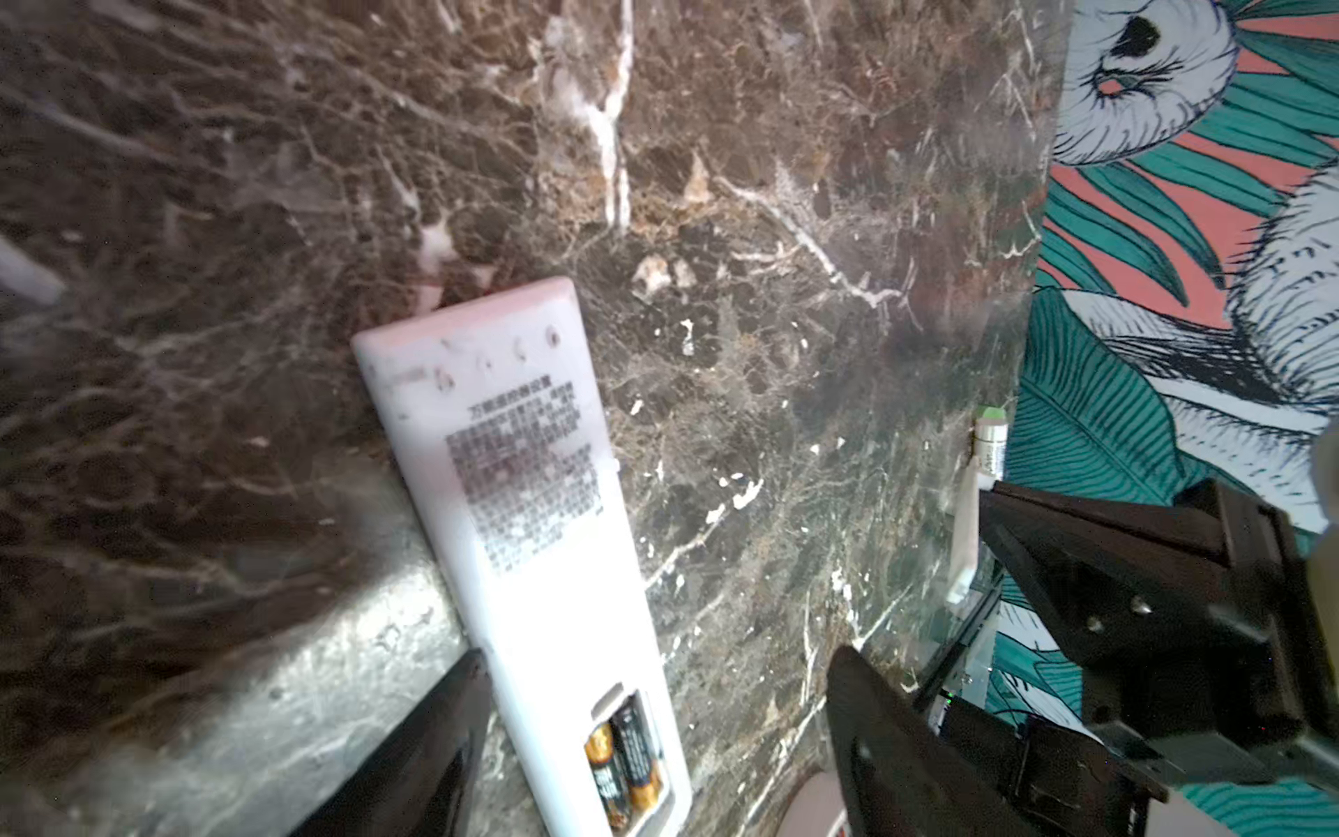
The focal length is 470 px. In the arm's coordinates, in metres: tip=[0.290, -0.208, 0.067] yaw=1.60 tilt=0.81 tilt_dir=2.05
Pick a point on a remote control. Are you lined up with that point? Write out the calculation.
Remote control: at (536, 552)
Spot straight below the gripper: (552, 599)
Gap right in the picture ≈ -0.004 m
Gap up in the picture ≈ 0.013 m
Picture right, in the arm's axes = (cos(yaw), sin(yaw)) = (cos(1.60), sin(1.60)) = (-0.029, 1.000)
Picture up, in the arm's axes = (-sin(yaw), cos(yaw)) = (-1.000, -0.029)
Move = gap right * picture right + gap up * picture up = -0.004 * (-0.029, 1.000) + 0.013 * (-1.000, -0.029) = (-0.013, -0.004) m
Target = tip + move = (0.290, -0.208) + (-0.013, -0.004) = (0.277, -0.212) m
Length of the move = sqrt((-0.013)^2 + (-0.004)^2) = 0.014 m
Lined up (within 0.02 m)? 0.014 < 0.02, so yes
